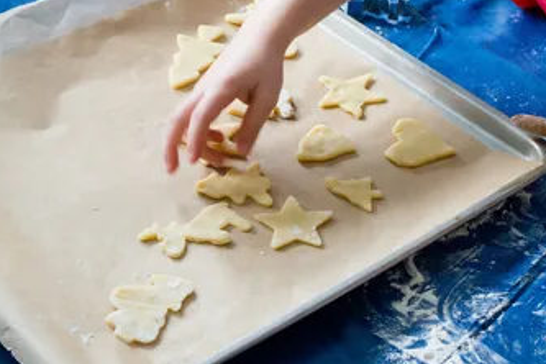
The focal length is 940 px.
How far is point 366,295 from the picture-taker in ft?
2.72

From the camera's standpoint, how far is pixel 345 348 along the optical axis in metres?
0.79

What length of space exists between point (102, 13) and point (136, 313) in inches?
16.6

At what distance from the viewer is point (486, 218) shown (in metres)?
0.92

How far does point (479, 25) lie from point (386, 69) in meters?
0.21

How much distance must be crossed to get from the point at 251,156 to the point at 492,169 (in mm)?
234

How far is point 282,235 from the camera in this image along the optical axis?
0.83 m

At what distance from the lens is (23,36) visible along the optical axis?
3.27 ft

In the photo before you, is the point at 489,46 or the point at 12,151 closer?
the point at 12,151

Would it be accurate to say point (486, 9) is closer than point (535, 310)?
No

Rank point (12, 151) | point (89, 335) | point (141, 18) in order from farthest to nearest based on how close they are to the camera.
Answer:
point (141, 18), point (12, 151), point (89, 335)

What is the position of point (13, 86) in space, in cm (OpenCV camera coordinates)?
(-26, -10, 94)

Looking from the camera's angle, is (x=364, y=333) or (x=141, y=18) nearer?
(x=364, y=333)

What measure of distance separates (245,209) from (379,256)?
0.42 feet

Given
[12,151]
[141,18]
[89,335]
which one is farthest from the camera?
[141,18]

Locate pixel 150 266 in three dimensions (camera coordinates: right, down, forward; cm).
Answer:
(-10, 7, 80)

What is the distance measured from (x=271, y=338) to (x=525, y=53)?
553mm

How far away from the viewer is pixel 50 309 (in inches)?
29.4

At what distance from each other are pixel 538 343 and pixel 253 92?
1.08 feet

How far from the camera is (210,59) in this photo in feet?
3.27

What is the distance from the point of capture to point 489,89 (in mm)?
1087

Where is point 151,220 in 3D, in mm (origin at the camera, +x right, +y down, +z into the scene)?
(-109, 34, 841)

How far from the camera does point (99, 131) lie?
36.0 inches
